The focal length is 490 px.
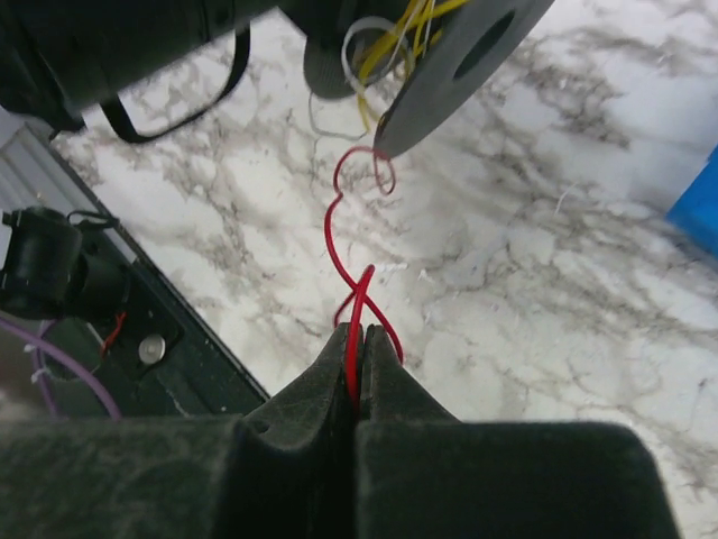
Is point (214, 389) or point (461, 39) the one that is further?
point (214, 389)

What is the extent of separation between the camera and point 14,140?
0.648 m

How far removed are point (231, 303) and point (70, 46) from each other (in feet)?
1.224

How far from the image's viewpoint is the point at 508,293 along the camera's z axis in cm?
41.1

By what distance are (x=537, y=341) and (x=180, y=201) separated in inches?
15.65

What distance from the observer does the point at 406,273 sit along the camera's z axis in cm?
44.3

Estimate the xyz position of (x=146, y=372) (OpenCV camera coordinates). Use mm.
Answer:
(-210, 102, 491)

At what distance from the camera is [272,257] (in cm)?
49.0

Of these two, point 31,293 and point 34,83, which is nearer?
point 34,83

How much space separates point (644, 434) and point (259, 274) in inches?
14.21

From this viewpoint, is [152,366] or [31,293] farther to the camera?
[152,366]

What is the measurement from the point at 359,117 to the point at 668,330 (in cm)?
34.5

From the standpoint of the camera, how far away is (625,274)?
38.7 cm

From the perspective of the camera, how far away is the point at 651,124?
0.414 meters

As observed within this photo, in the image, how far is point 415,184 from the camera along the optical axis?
465mm

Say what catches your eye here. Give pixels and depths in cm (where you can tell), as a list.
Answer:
- red cable [330, 229]
- spool [444, 57]: 24.4 cm

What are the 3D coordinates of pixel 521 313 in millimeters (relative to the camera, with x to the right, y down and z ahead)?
(137, 37, 404)

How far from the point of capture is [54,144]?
0.627 m
